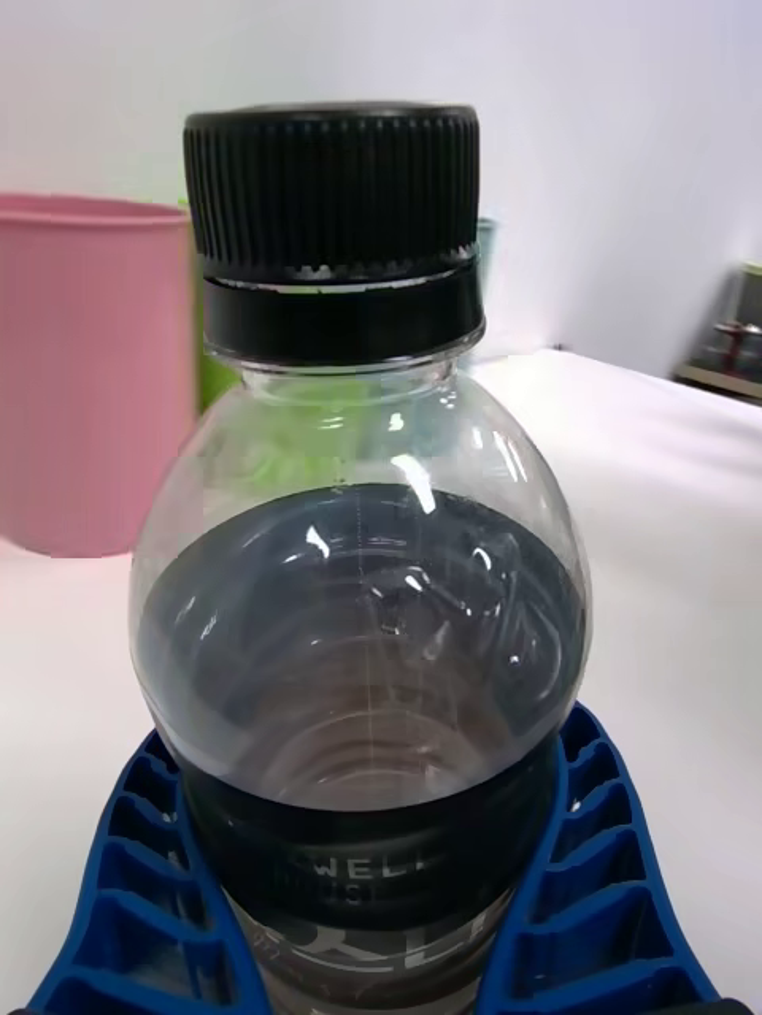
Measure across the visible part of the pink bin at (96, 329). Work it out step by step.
Actual size ≈ 26.6 cm
Edges: (97, 200), (97, 555)
Size in pixels = 555 - 200 = 355 px
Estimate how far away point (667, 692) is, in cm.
36.7
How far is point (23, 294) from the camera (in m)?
0.35
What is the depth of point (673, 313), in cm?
140.0
